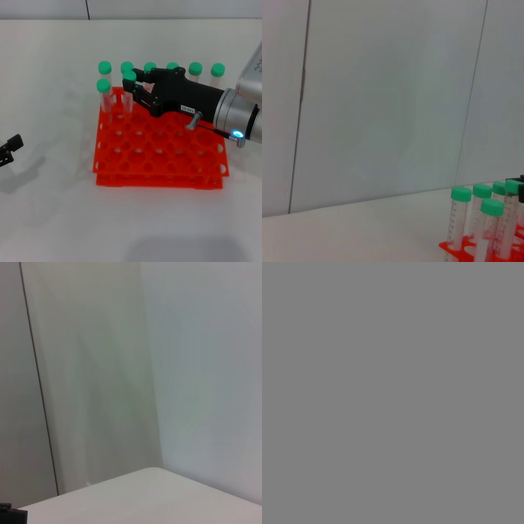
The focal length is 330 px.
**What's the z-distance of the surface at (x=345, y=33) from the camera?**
52.5 cm

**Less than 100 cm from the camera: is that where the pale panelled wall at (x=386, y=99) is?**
Yes

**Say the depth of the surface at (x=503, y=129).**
84.3 cm

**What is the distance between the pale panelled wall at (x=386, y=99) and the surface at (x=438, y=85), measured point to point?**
13.1 cm

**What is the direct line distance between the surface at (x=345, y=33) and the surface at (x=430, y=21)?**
18.4 cm

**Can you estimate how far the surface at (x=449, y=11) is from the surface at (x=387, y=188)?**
36.3 cm

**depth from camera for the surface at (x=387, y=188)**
64.6 cm

